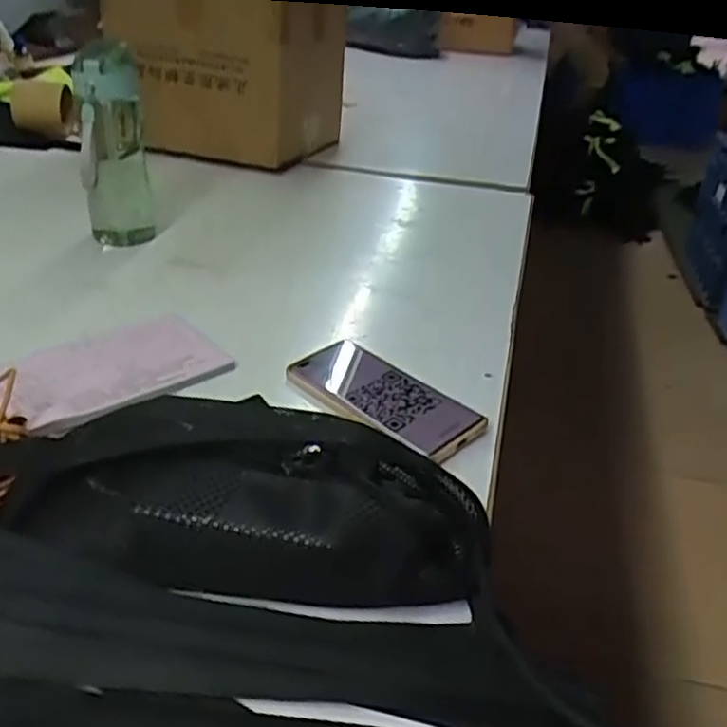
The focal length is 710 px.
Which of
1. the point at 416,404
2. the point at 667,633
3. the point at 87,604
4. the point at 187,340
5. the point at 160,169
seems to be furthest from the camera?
the point at 667,633

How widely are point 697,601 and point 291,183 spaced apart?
1494mm

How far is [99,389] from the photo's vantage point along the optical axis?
1.838 ft

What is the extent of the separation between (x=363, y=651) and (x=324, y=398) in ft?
0.758

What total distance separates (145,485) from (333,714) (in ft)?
0.551

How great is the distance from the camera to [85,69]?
71.8 cm

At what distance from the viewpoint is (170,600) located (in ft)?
1.288

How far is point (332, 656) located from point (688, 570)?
5.675 ft

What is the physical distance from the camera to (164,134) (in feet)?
3.659

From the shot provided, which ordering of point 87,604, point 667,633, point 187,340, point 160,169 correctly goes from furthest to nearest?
point 667,633, point 160,169, point 187,340, point 87,604

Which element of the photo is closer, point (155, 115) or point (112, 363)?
point (112, 363)

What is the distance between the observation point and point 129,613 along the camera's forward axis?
1.260 feet

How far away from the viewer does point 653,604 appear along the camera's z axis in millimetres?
1838

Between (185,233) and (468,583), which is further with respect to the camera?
(185,233)

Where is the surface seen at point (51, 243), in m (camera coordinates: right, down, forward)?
(-0.382, -0.147, 0.874)

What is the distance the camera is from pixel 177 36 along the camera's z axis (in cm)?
106.1

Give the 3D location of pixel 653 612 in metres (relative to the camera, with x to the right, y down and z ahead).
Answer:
(0.741, 0.637, 1.826)

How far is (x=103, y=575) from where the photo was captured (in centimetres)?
39.3

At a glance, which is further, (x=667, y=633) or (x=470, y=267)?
(x=667, y=633)

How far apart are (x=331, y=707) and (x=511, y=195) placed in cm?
83.2

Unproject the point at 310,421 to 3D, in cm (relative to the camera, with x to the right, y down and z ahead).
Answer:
(-3.8, 4.2, 51.2)

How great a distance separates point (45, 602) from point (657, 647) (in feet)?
5.956

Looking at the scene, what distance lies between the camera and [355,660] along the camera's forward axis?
384 millimetres
